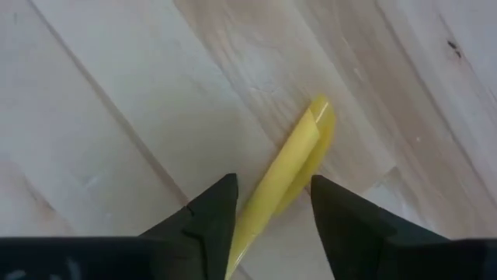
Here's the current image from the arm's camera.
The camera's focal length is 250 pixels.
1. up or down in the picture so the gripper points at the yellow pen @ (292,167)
Up
